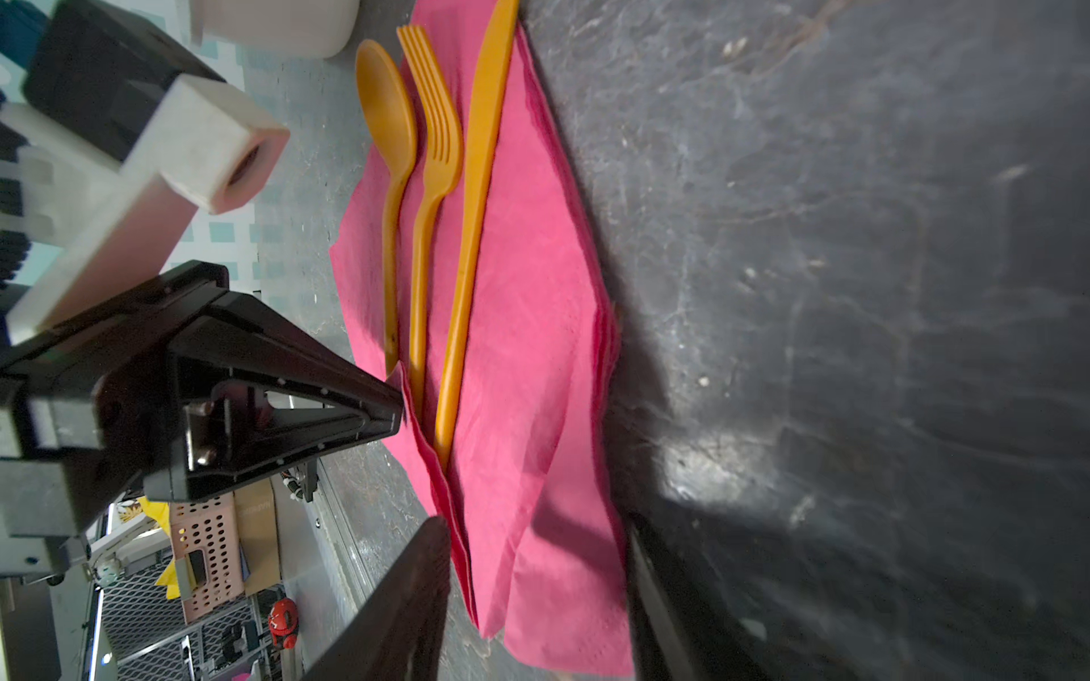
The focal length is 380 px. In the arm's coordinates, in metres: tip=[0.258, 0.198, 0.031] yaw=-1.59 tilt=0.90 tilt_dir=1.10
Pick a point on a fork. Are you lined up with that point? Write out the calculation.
Fork: pixel (440, 117)
Spot straight below the gripper: (555, 528)
Offset right in the picture ≈ -0.059 m
Offset up in the picture ≈ 0.113 m
Picture right, in the arm's axes = (cos(yaw), sin(yaw)) = (cos(-1.59), sin(-1.59)) = (-0.019, -1.000)
Picture up, in the arm's axes = (-sin(yaw), cos(yaw)) = (1.000, -0.019)
Move = offset right × picture right + offset up × picture up = -0.059 × (-0.019, -1.000) + 0.113 × (1.000, -0.019) = (0.114, 0.057) m
New position = tip + move = (0.258, 0.198) + (0.114, 0.057) = (0.372, 0.255) m
Distance to move = √(0.114² + 0.057²) = 0.127 m
Lined up (within 0.02 m)? 0.127 ≥ 0.02, so no
